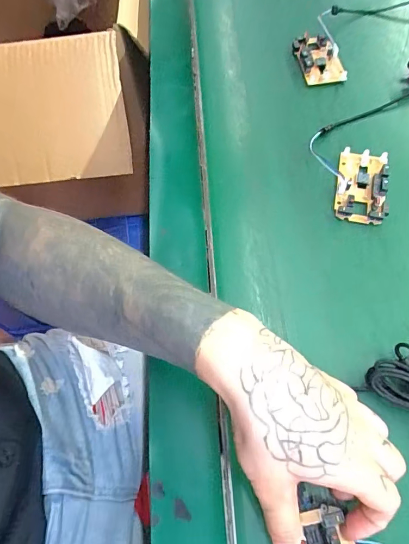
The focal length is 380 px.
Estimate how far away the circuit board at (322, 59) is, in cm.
43.9
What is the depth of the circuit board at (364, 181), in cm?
35.9
